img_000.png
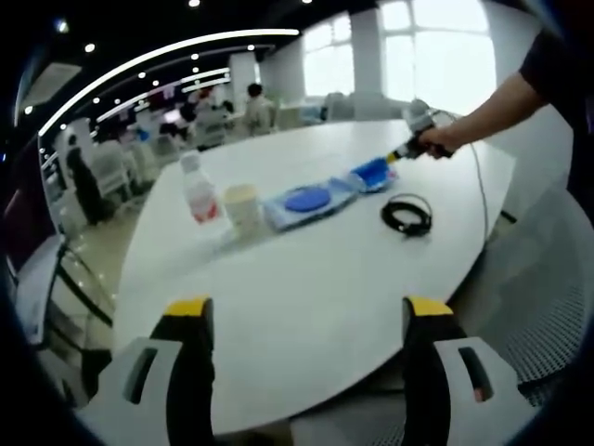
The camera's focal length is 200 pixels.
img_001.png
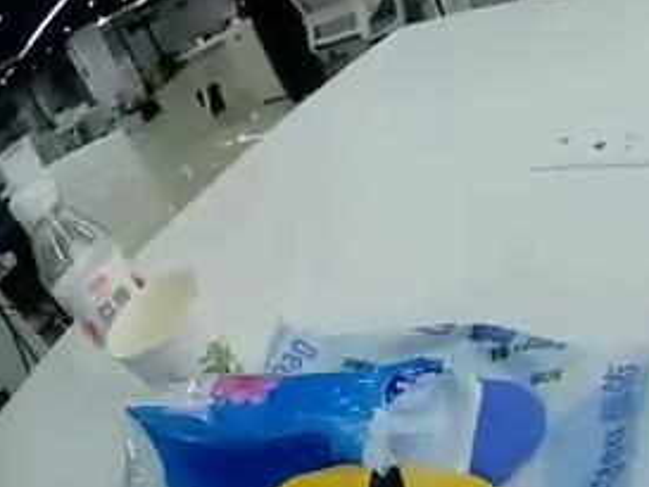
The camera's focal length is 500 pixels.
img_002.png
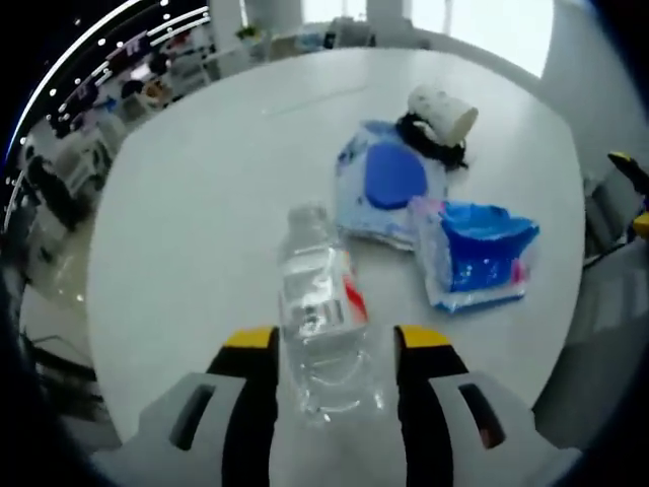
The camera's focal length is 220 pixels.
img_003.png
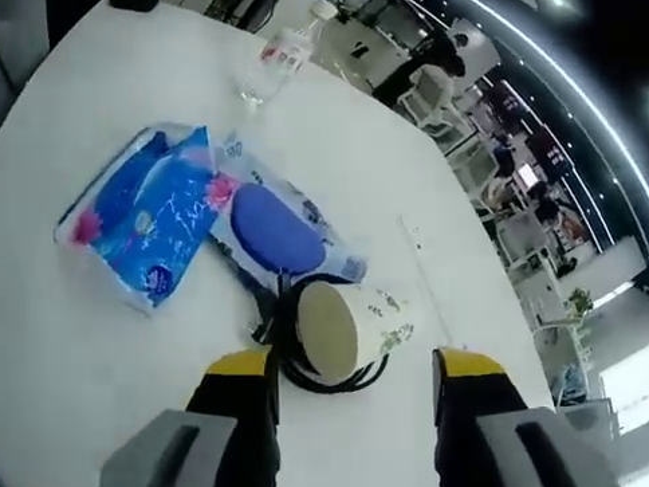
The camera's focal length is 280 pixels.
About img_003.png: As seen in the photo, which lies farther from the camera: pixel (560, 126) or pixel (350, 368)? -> Pixel (560, 126)
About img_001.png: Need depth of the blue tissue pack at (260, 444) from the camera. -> Approximately 0.147 metres
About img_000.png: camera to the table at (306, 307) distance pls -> Approximately 0.236 metres
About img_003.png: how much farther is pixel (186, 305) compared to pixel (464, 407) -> Approximately 0.120 metres
